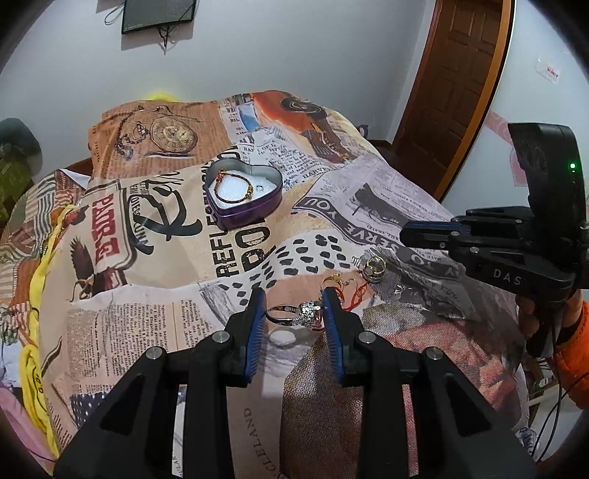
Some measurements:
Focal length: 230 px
The estimated depth of the printed bedspread at (x=147, y=313) from the camera is 0.163 meters.
The heart-shaped tin at (x=245, y=213) appears at a camera distance of 0.257 meters.
From the viewpoint of this photo, point (x=302, y=250) is 0.206 meters away.
Of point (x=208, y=301) and point (x=326, y=86), the shallower in depth is point (x=208, y=301).
In this image, the depth of point (x=142, y=309) is roughly 0.163 meters.
Point (x=475, y=211) lies at roughly 0.154 meters from the camera.
Point (x=249, y=78) is at a depth of 1.125 meters.
